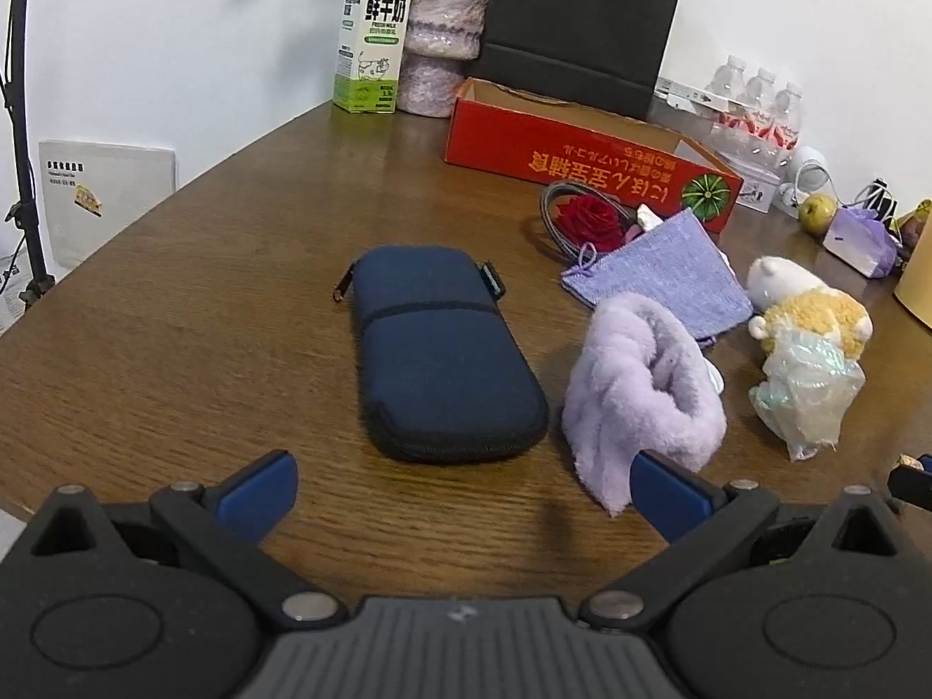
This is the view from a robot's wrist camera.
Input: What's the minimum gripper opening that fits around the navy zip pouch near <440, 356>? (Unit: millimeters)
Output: approx. 69 mm
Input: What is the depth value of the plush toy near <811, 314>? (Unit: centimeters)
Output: approx. 28.3 cm
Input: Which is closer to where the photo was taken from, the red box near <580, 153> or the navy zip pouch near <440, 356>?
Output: the navy zip pouch
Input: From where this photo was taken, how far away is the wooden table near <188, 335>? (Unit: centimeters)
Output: approx. 23.1 cm
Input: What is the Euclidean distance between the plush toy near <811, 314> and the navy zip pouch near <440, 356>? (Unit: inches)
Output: approx. 9.6 in
